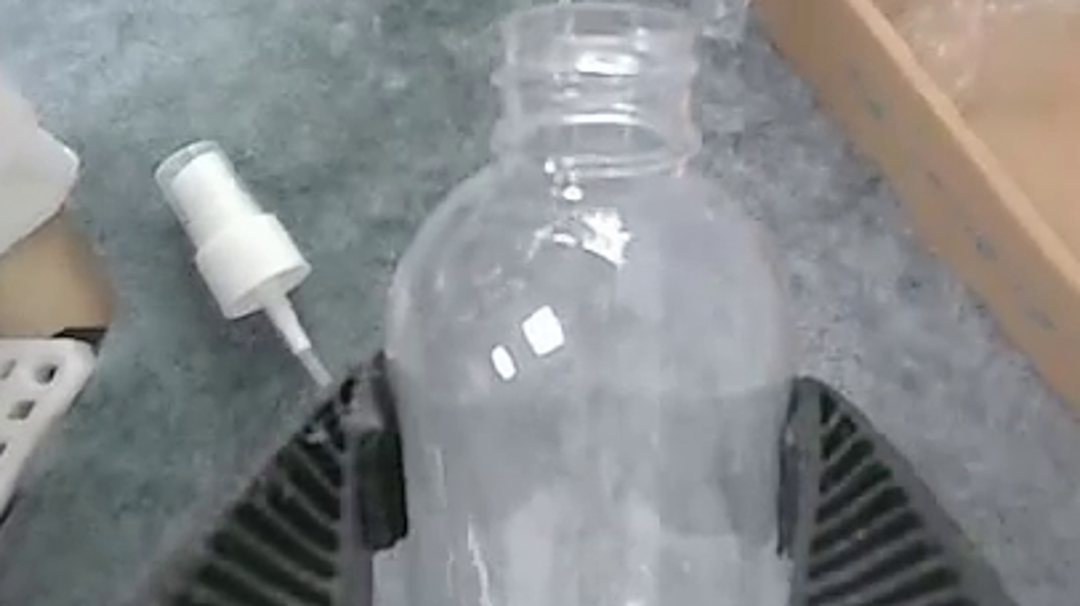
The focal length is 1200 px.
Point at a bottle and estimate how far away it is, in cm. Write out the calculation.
Location: (583, 306)
Edge pixels: (403, 431), (780, 431)
Size in pixels = 780 − 403 = 377 px
Real size ≈ 4.0 cm
Depth = focal length × real size ÷ size in pixels = 1200 × 4.0 ÷ 377 = 12.7 cm
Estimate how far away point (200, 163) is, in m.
0.308
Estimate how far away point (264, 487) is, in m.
0.113
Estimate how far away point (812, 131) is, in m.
0.342
